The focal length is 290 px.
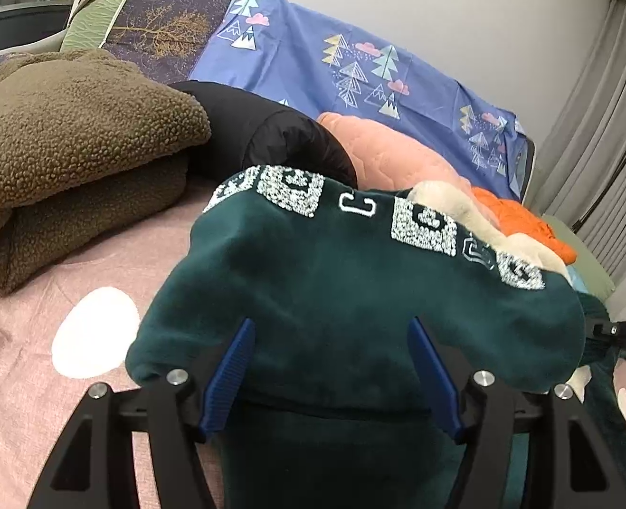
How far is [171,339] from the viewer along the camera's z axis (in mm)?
107

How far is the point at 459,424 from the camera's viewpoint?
6.1 centimetres

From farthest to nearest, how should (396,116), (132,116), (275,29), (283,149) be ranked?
(396,116) → (275,29) → (283,149) → (132,116)

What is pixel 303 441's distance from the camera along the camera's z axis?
11.5 centimetres

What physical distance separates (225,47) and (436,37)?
86.0cm

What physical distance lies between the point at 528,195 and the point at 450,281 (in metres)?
1.491

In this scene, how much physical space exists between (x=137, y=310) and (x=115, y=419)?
0.373 feet

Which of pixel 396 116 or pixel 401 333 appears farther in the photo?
pixel 396 116

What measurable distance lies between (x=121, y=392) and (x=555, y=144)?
1.953m

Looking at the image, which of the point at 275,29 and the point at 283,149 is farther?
the point at 275,29

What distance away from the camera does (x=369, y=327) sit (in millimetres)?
145

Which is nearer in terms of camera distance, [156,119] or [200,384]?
[200,384]

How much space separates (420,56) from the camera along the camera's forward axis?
957 millimetres

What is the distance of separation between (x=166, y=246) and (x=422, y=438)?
0.717 ft

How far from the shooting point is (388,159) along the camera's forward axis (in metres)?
0.335

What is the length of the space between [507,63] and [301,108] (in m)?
1.090

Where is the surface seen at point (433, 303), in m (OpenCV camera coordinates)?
(0.071, 0.029, 0.161)

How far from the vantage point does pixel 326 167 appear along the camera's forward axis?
0.953 ft

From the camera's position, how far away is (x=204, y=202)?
273 millimetres

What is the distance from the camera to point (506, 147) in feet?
3.359

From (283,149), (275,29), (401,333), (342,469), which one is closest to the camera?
(342,469)

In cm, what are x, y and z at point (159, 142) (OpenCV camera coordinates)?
(-11.8, -8.4, 19.0)

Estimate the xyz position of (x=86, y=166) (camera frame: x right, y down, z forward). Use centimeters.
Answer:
(-15.5, -5.8, 14.8)
